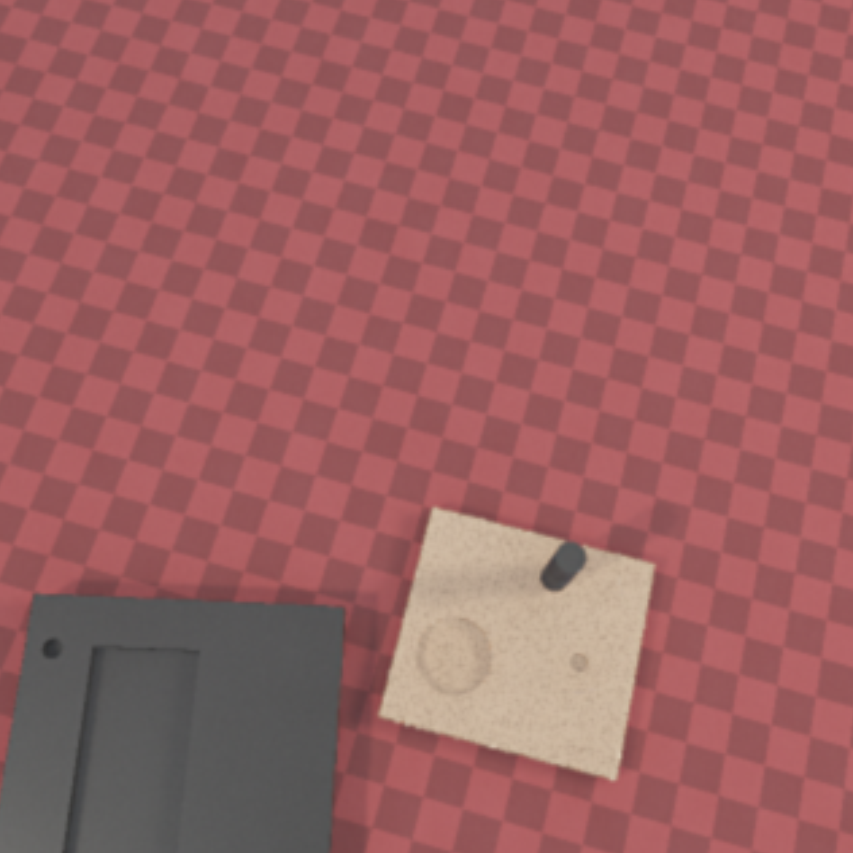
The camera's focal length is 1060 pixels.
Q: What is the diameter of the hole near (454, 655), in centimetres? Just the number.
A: 3.1
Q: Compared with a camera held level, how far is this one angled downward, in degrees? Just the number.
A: 72
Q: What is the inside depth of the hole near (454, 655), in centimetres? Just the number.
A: 0.4
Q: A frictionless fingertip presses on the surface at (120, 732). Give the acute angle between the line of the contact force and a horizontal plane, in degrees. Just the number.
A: 90
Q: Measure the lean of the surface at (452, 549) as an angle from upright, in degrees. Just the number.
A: 90
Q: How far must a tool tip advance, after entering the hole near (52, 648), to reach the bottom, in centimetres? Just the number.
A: 0.6
